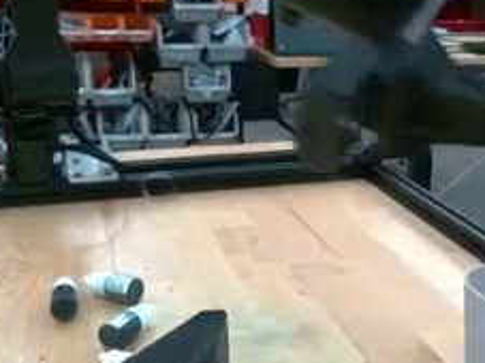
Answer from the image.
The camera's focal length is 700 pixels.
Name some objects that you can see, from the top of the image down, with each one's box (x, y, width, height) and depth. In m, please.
- small black-capped bottle: [83, 273, 62, 32], 0.502 m
- small black-capped bottle: [49, 275, 30, 47], 0.483 m
- small black-capped bottle: [98, 303, 58, 47], 0.444 m

